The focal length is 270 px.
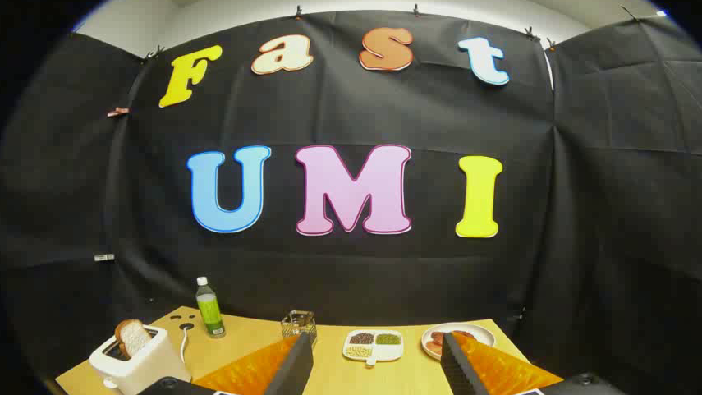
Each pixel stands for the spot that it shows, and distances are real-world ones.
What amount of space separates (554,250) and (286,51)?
4.319 feet

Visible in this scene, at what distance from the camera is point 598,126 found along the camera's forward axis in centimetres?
63.0

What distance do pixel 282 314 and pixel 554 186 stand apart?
3.692 feet

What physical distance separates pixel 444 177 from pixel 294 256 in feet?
1.846

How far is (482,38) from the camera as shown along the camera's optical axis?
0.849 m

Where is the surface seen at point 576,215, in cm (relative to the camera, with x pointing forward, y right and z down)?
(71.1, 79.7, 4.4)

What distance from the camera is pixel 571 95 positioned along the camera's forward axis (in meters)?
0.736

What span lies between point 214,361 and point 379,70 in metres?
1.142

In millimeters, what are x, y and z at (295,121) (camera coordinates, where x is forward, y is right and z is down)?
(857, -187, -291)

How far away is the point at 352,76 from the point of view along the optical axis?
85.6 cm

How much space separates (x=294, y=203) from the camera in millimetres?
841

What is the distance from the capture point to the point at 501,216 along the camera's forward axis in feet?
2.664

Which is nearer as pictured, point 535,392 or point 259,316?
point 535,392

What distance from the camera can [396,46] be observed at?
0.857m

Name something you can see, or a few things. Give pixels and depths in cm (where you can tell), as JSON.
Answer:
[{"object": "bottle", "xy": [209, 309], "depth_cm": 64.3}, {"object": "wire basket", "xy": [300, 324]}, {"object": "toaster", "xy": [139, 362]}, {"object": "divided dish", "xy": [373, 345], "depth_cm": 60.1}]

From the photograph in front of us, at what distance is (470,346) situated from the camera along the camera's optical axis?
0.105 meters

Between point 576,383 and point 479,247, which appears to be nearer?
point 576,383
